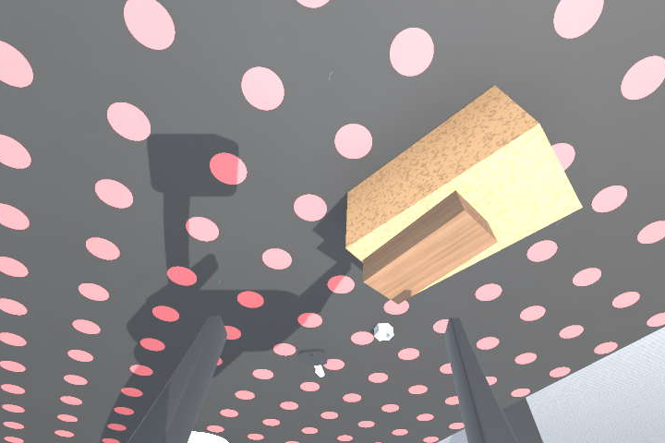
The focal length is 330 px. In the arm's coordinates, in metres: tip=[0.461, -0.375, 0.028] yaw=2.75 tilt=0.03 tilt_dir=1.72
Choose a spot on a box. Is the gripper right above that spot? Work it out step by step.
Box: pixel (473, 165)
Where the gripper would land: (343, 195)
Gap right in the image ≈ 0.060 m
Gap up in the image ≈ 0.053 m
Image right, in the arm's axes = (cos(yaw), sin(yaw)) = (cos(2.75), sin(2.75)) = (-0.924, 0.382)
Image up, in the arm's axes = (-sin(yaw), cos(yaw)) = (-0.382, -0.924)
Move = gap right * image right + gap up * image up = 0.060 * (-0.924, 0.382) + 0.053 * (-0.382, -0.924) = (-0.076, -0.026) m
New position = tip + move = (0.461, -0.375) + (-0.076, -0.026) = (0.385, -0.401) m
Length of the move = sqrt((-0.076)^2 + (-0.026)^2) = 0.080 m
Lined up (within 0.02 m)? 0.080 >= 0.02, so no
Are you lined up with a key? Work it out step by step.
Key: pixel (314, 359)
Where the gripper would land: (343, 195)
Gap right in the image ≈ -0.033 m
Gap up in the image ≈ -0.202 m
Image right, in the arm's axes = (cos(yaw), sin(yaw)) = (cos(2.75), sin(2.75)) = (-0.924, 0.382)
Image up, in the arm's axes = (-sin(yaw), cos(yaw)) = (-0.382, -0.924)
Move = gap right * image right + gap up * image up = -0.033 * (-0.924, 0.382) + (-0.202) * (-0.382, -0.924) = (0.108, 0.174) m
New position = tip + move = (0.461, -0.375) + (0.108, 0.174) = (0.569, -0.201) m
Length of the move = sqrt(0.108^2 + 0.174^2) = 0.205 m
Lined up (within 0.02 m)? 0.205 >= 0.02, so no
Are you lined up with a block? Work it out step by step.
Block: pixel (428, 249)
Where the gripper would land: (343, 195)
Gap right in the image ≈ 0.043 m
Gap up in the image ≈ 0.018 m, after correcting for the viewing angle (in raw pixels, the point is below the landing spot)
Image right, in the arm's axes = (cos(yaw), sin(yaw)) = (cos(2.75), sin(2.75)) = (-0.924, 0.382)
Image up, in the arm's axes = (-sin(yaw), cos(yaw)) = (-0.382, -0.924)
Move = gap right * image right + gap up * image up = 0.043 * (-0.924, 0.382) + 0.018 * (-0.382, -0.924) = (-0.047, 0.000) m
New position = tip + move = (0.461, -0.375) + (-0.047, 0.000) = (0.414, -0.375) m
Length of the move = sqrt((-0.047)^2 + 0.000^2) = 0.047 m
Lined up (within 0.02 m)? 0.047 >= 0.02, so no
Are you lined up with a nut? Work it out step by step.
Nut: pixel (383, 331)
Where the gripper would land: (343, 195)
Gap right in the image ≈ 0.035 m
Gap up in the image ≈ -0.146 m
Image right, in the arm's axes = (cos(yaw), sin(yaw)) = (cos(2.75), sin(2.75)) = (-0.924, 0.382)
Image up, in the arm's axes = (-sin(yaw), cos(yaw)) = (-0.382, -0.924)
Move = gap right * image right + gap up * image up = 0.035 * (-0.924, 0.382) + (-0.146) * (-0.382, -0.924) = (0.023, 0.148) m
New position = tip + move = (0.461, -0.375) + (0.023, 0.148) = (0.484, -0.227) m
Length of the move = sqrt(0.023^2 + 0.148^2) = 0.150 m
Lined up (within 0.02 m)? 0.150 >= 0.02, so no
